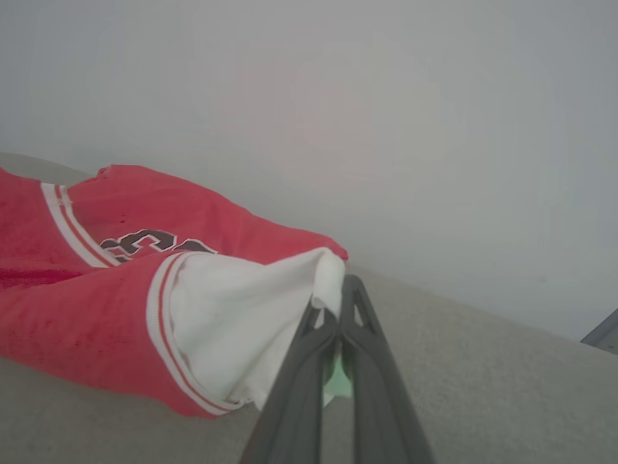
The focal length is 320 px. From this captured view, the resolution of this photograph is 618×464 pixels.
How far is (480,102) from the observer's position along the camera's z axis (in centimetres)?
31.2

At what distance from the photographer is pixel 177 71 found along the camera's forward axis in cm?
40.6

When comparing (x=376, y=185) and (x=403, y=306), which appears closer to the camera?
(x=403, y=306)

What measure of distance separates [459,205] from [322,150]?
0.184 m

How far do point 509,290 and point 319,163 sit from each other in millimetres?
317

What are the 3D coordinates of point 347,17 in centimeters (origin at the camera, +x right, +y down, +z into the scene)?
(3.8, -21.4, 31.1)

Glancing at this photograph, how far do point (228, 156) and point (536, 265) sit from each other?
43.9cm

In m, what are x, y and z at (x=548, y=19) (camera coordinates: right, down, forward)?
(0.211, -0.188, 0.258)

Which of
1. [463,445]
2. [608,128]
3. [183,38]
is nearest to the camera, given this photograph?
[463,445]

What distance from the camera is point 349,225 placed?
0.452m

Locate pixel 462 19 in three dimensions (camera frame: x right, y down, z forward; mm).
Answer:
(142, -197, 280)

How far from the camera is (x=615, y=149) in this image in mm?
293

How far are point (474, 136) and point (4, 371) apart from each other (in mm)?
457

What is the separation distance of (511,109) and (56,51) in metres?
0.590

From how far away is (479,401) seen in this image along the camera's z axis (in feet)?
0.802

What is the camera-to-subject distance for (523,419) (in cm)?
23.6

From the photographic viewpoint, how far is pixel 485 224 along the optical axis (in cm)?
38.4

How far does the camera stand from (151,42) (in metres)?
0.395

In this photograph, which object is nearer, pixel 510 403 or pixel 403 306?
pixel 510 403

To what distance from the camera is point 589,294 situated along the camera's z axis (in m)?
0.393

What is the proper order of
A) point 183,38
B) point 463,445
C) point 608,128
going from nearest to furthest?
point 463,445 < point 608,128 < point 183,38

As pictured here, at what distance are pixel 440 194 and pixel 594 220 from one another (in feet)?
0.574
